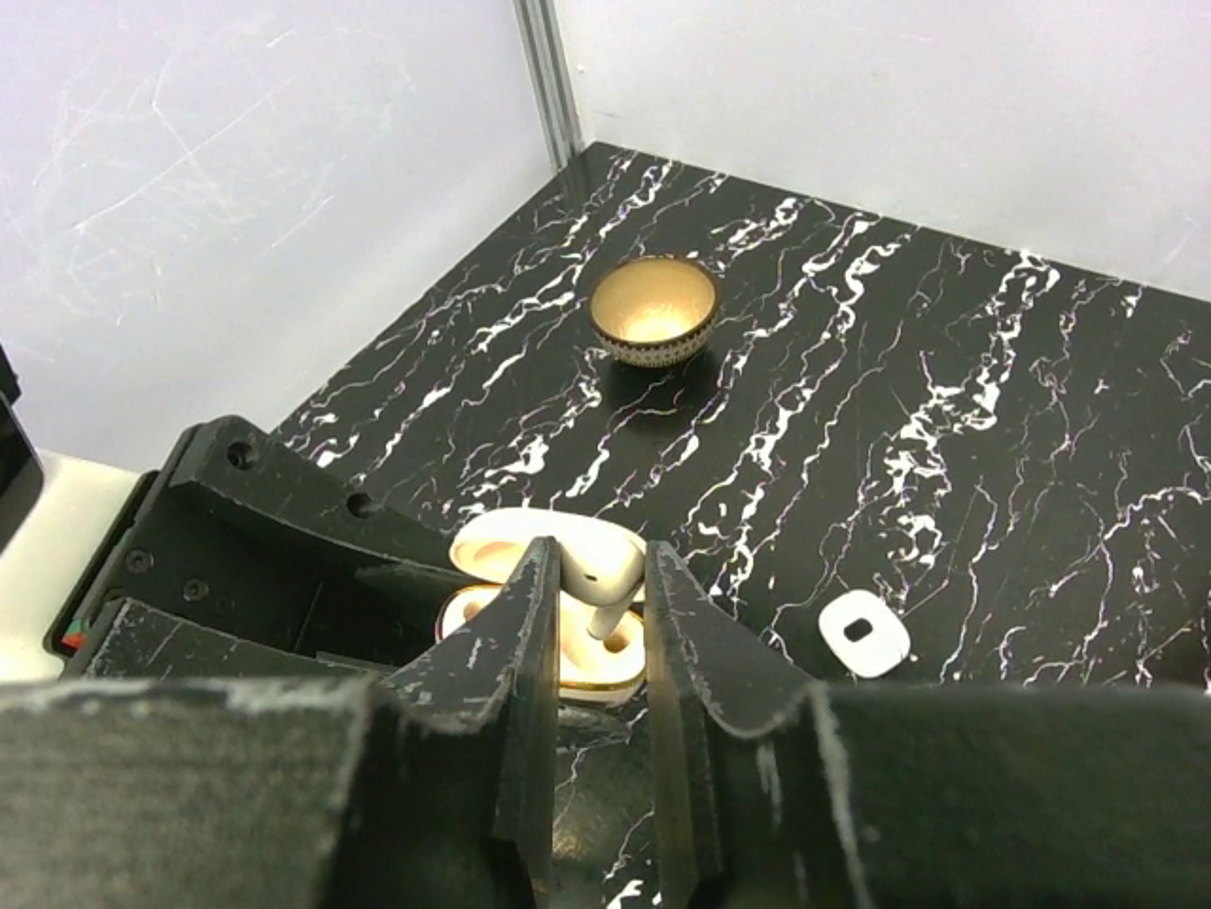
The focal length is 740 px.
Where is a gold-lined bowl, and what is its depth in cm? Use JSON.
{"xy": [653, 311], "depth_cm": 64.3}
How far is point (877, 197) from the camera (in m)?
0.726
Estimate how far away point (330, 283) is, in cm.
71.4
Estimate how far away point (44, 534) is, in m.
0.168
